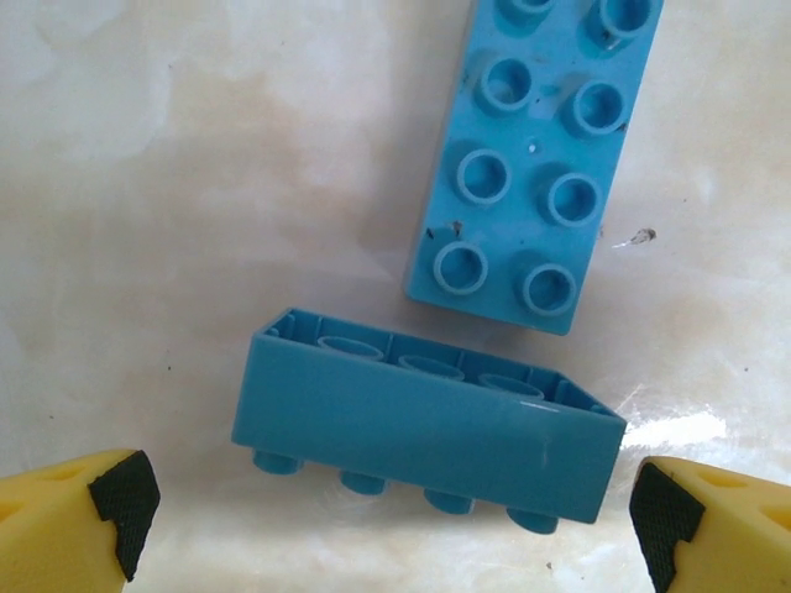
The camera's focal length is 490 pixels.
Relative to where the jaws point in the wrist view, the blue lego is 0.019 m up.
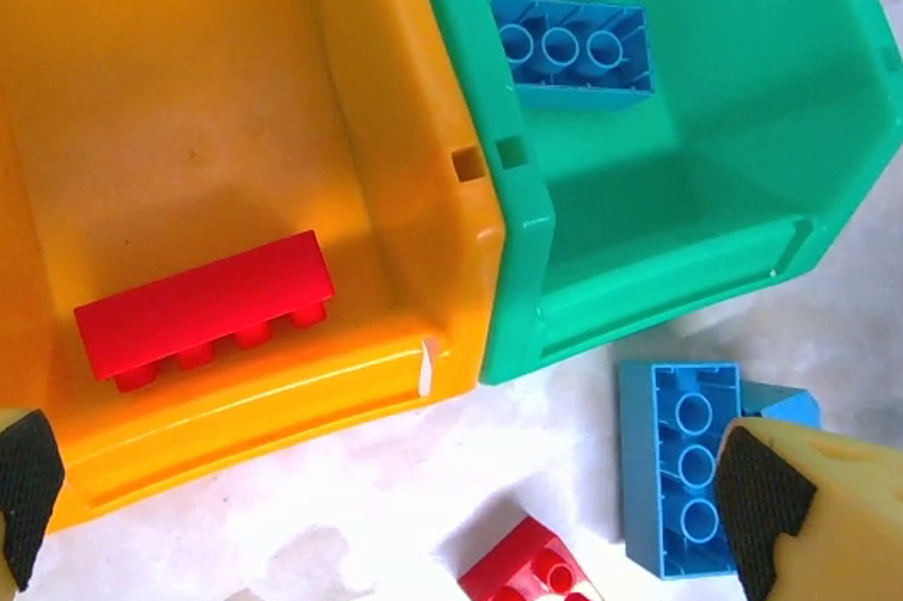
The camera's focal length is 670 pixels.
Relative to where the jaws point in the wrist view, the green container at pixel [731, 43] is 0.024 m up.
